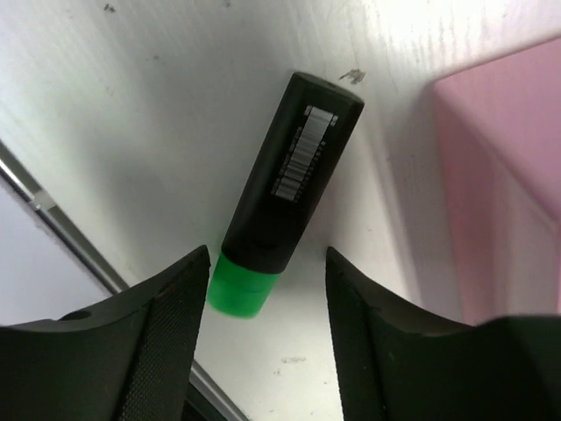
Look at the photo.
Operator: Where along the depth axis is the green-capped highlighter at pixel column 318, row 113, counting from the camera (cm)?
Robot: 10.2 cm.
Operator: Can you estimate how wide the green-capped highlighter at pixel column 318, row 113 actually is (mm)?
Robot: 25 mm.
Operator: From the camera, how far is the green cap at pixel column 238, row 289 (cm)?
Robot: 14.0 cm.
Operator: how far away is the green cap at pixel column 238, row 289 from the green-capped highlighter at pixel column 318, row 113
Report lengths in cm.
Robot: 7.7 cm.
